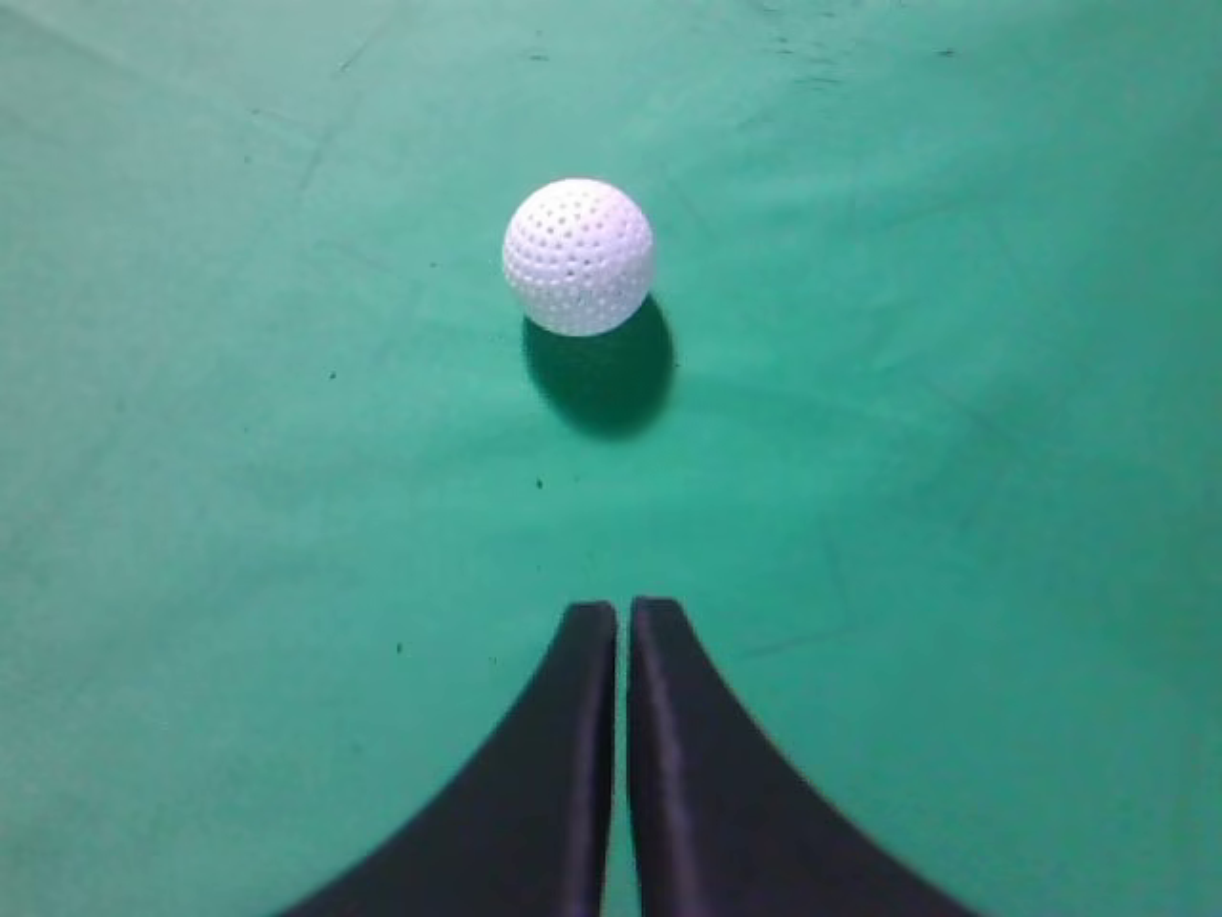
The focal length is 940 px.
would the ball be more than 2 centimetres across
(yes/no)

Yes

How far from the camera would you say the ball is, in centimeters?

Somewhere near 23.1 centimetres.

